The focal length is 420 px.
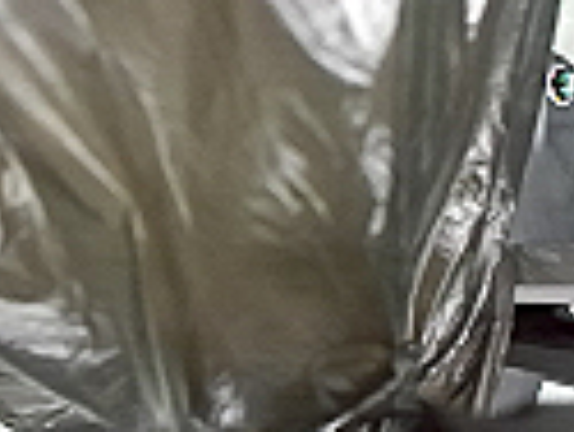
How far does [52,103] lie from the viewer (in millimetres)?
111

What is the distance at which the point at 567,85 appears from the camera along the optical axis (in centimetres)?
53.7

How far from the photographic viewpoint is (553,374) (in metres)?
0.220

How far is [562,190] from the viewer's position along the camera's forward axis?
0.538 meters

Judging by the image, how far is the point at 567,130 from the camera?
549 mm

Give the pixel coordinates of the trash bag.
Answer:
[259,232]
